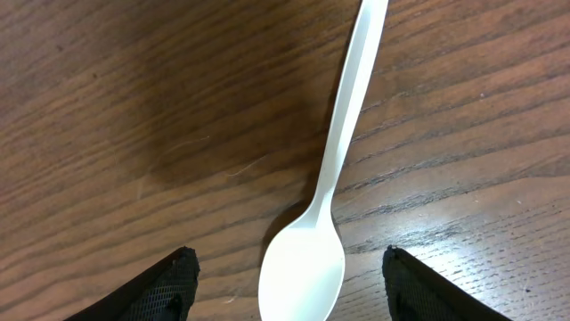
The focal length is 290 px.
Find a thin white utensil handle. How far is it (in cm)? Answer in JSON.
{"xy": [362, 47], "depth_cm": 12.0}
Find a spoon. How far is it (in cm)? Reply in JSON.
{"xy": [301, 275], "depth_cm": 13.2}
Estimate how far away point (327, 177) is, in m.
0.131
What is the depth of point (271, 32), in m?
0.122
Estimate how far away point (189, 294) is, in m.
0.090
